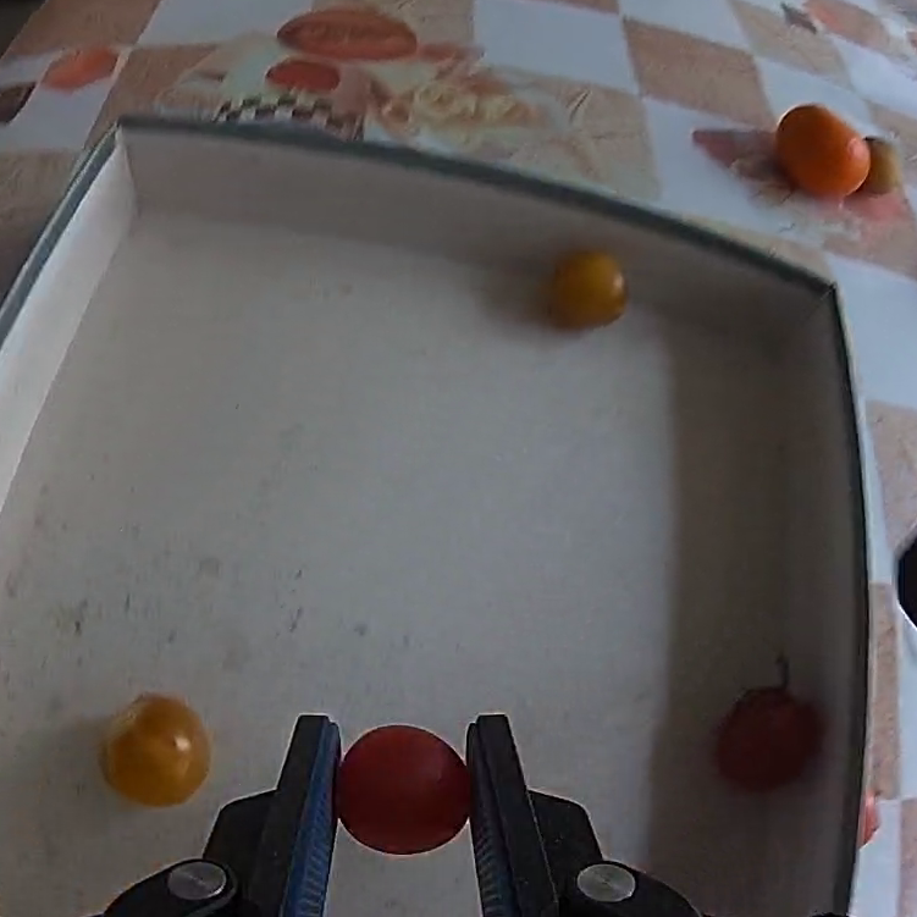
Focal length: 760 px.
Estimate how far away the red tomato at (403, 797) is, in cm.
11.8
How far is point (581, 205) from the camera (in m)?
0.181
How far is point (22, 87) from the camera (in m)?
0.222
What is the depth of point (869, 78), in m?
0.282
